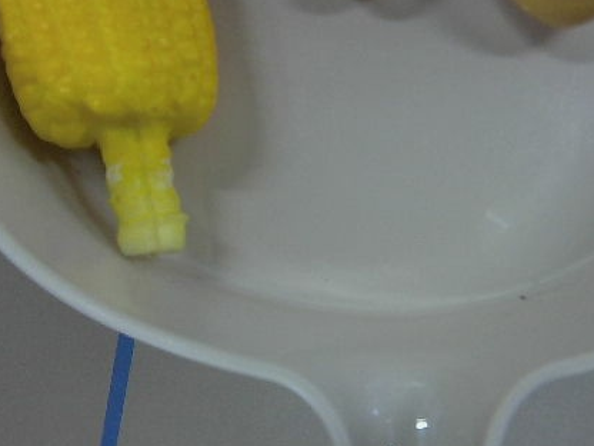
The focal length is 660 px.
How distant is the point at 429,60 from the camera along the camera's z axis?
19.7 centimetres

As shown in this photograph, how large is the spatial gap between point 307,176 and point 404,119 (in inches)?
1.34

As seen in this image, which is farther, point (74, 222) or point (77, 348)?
point (77, 348)

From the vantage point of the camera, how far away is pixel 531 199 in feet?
0.623

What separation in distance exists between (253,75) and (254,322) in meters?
0.079

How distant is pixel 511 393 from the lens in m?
0.124

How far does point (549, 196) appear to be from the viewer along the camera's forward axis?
0.622 ft

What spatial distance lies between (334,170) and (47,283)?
0.087 metres

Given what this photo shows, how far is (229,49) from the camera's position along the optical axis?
19.8 cm

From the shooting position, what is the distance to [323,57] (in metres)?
0.199

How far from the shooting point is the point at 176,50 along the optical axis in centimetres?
16.6

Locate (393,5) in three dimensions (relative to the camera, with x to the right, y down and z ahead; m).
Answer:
(0.029, -0.066, 0.198)

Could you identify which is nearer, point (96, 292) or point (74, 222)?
point (96, 292)

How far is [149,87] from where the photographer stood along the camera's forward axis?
0.161 meters

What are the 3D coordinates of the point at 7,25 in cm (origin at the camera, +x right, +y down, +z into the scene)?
(-6.8, -4.7, 16.3)

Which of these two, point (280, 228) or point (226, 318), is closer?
point (226, 318)

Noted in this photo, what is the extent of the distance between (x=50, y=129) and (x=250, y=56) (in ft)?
0.205

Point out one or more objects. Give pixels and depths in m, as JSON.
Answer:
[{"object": "dustpan", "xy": [471, 213], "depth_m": 0.191}]
